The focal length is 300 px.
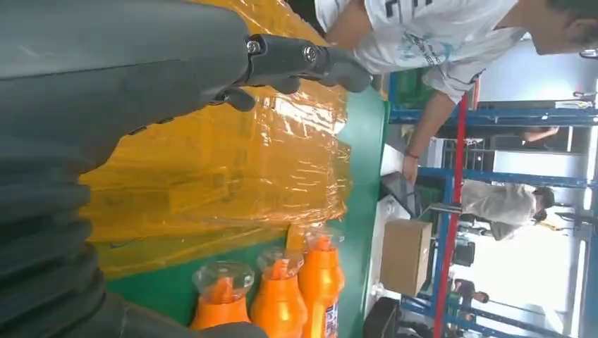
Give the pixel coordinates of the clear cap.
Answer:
(223,276)

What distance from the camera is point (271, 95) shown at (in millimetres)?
401

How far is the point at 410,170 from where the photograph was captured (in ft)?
3.714
